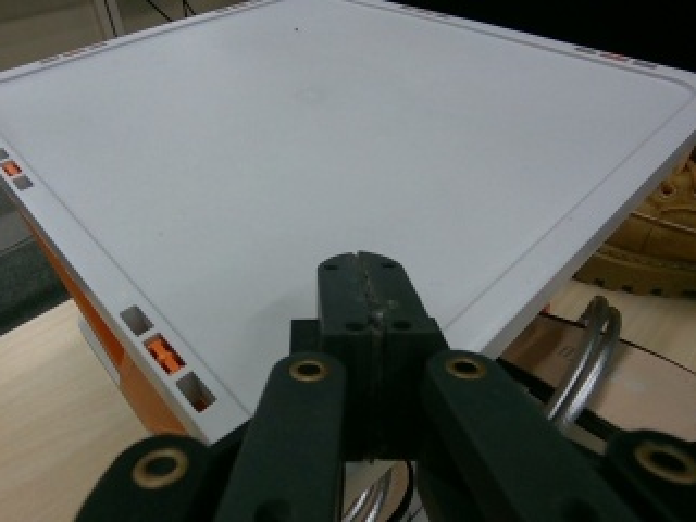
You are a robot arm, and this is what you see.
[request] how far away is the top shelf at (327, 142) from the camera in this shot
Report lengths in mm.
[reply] It's about 176 mm away.
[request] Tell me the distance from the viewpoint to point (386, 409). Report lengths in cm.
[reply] Point (386, 409) sits about 7.8 cm away.
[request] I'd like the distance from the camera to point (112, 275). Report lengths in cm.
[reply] 12.1 cm from the camera.
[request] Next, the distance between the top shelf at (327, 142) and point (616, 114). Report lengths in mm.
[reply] They're about 112 mm apart.
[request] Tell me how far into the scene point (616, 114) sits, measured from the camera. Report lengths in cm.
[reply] About 18.7 cm from the camera.
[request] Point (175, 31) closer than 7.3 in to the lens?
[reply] No.
